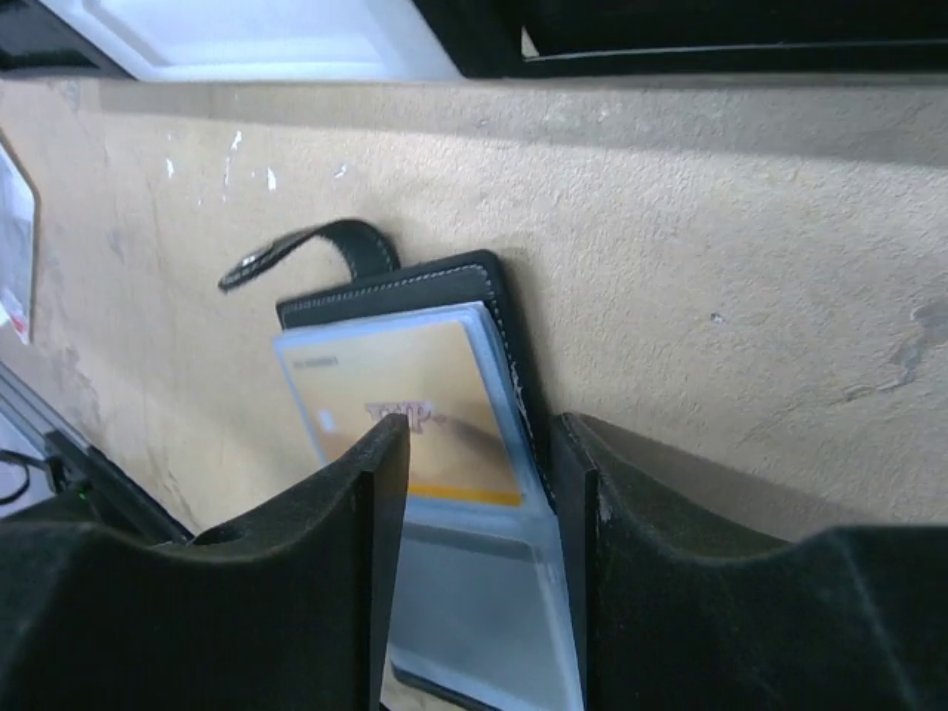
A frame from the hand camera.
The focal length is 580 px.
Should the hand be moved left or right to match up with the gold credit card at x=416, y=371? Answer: left
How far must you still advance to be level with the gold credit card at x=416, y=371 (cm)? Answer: 1.9 cm
